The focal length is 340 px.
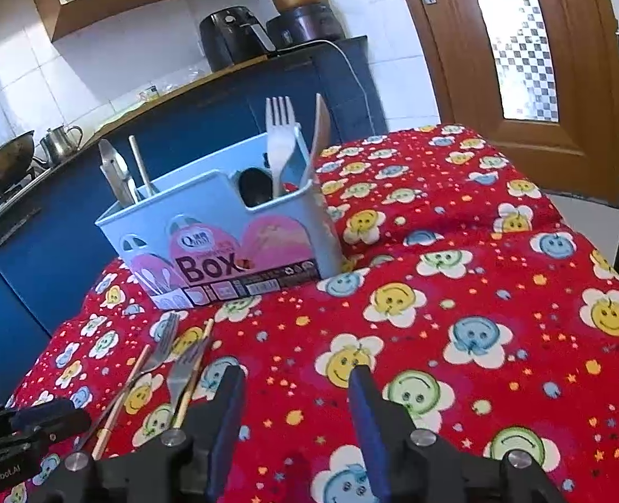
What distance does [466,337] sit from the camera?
16.5 centimetres

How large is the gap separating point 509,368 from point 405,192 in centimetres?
21.9

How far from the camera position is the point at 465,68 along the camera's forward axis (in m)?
1.154

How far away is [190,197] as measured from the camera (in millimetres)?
226

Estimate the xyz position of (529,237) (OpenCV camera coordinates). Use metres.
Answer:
(0.163, -0.015, 0.211)

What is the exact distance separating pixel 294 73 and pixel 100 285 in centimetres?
100.9

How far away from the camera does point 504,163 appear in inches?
12.71

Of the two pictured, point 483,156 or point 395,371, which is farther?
point 483,156

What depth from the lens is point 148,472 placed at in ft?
0.187

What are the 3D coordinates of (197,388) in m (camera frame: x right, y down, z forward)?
(-0.075, 0.090, 0.202)

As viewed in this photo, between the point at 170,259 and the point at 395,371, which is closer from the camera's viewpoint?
the point at 395,371

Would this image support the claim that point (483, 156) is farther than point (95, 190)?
No

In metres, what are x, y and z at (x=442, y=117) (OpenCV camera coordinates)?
(0.603, -0.624, 1.368)

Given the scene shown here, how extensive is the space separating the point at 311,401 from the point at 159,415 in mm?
108

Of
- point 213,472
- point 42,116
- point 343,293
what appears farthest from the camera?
point 42,116

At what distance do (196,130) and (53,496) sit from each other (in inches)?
37.56

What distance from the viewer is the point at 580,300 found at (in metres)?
0.152

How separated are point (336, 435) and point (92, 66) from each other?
4.798 feet

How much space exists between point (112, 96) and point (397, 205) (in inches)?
50.76

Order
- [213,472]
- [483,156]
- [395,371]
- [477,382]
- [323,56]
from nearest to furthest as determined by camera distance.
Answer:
1. [213,472]
2. [477,382]
3. [395,371]
4. [483,156]
5. [323,56]

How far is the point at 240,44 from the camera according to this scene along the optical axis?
43.65 inches

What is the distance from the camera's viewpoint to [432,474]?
0.059 metres

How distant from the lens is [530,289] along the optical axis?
17.6cm
